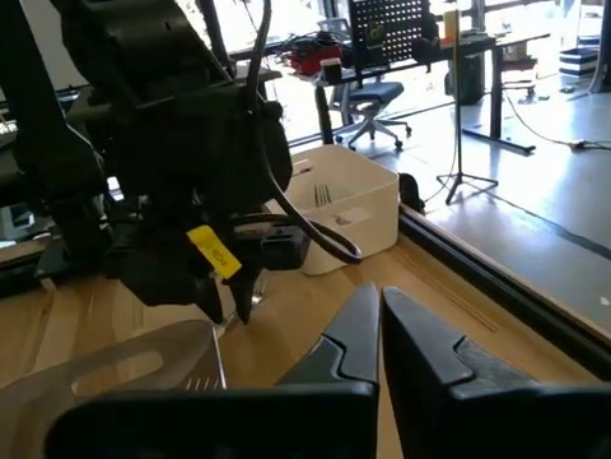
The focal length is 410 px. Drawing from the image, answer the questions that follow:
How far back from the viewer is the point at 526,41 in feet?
8.766

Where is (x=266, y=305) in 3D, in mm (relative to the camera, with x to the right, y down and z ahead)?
(-38, 77, 429)

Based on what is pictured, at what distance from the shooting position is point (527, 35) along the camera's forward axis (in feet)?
8.960

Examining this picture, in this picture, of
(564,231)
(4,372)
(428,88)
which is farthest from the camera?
(428,88)

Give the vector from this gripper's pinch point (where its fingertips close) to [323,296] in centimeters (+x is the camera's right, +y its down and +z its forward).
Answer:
(-0.2, 5.0, 31.6)

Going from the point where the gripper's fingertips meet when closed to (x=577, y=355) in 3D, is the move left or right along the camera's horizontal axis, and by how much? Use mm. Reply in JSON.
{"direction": "right", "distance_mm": 179}

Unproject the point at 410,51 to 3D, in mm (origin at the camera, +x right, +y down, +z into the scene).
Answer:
(581, -979, 2222)

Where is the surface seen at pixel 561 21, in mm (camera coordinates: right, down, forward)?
(2762, -2249, 4159)

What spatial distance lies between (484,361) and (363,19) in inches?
90.57

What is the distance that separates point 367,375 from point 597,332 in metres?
0.311

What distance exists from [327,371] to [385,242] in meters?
0.414

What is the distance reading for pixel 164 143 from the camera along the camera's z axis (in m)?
0.283

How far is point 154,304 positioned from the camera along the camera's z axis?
0.324 m

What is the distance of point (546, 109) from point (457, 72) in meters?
1.661

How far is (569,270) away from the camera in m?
1.651

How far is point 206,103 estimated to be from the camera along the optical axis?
10.24 inches

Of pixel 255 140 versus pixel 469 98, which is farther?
pixel 469 98

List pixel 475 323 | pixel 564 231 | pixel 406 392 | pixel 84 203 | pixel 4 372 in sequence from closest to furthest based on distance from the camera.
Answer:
pixel 406 392 < pixel 475 323 < pixel 4 372 < pixel 84 203 < pixel 564 231

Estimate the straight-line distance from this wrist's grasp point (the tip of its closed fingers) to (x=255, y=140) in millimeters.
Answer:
188

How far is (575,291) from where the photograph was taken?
60.51 inches

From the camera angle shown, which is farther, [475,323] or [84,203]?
[84,203]

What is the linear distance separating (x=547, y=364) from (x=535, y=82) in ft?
15.399

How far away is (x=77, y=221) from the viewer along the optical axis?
1.795 feet

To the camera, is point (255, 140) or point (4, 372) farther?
point (4, 372)

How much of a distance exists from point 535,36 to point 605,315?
7.134 ft

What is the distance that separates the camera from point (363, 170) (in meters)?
0.527

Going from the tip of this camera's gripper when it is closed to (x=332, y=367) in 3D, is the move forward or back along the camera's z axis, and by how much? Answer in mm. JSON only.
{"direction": "back", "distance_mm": 45}
